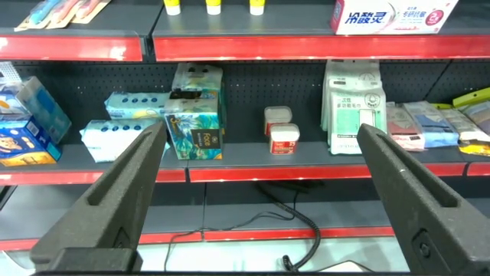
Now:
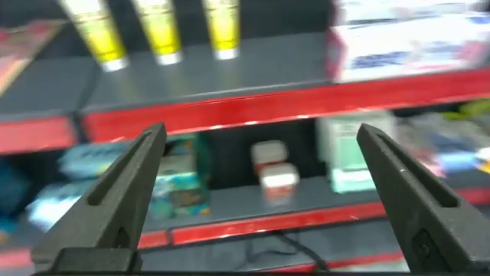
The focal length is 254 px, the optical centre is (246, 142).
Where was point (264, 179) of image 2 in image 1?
[272, 134]
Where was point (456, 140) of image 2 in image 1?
[440, 124]
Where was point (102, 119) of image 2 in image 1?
[165, 43]
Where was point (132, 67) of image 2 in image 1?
[185, 14]
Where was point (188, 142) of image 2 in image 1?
[214, 92]
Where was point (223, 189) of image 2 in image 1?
[236, 143]
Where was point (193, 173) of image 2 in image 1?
[215, 114]
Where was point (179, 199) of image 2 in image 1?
[200, 139]
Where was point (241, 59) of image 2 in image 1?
[267, 16]
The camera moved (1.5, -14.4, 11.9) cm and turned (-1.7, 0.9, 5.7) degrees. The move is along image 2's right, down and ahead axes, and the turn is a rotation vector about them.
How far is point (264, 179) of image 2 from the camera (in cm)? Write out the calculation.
Match in image 1: (272, 134)
Lens distortion: small
Corrected for the turn = (272, 134) rotated by (1.7, -0.9, -5.7) degrees = (267, 124)
Disparity in y = 124 - 179 = -55 px
Pixels from centre = 124 - 142 = -18 px
Depth = (focal length * move down - pixels from centre * move ahead) / disparity = (254 * (-14.4) - (-18) * 11.9) / (-55) = (-3657.6 - (-214.2)) / (-55) = -3443.4 / (-55) = 62.6 cm
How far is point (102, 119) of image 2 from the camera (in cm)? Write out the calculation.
Match in image 1: (165, 43)
Lens distortion: small
Corrected for the turn = (165, 43) rotated by (1.7, -0.9, -5.7) degrees = (150, 43)
Disparity in y = 43 - 119 = -76 px
Pixels from centre = 43 - 142 = -99 px
Depth = (focal length * move down - pixels from centre * move ahead) / disparity = (254 * (-14.4) - (-99) * 11.9) / (-76) = (-3657.6 - (-1178.1)) / (-76) = -2479.5 / (-76) = 32.6 cm
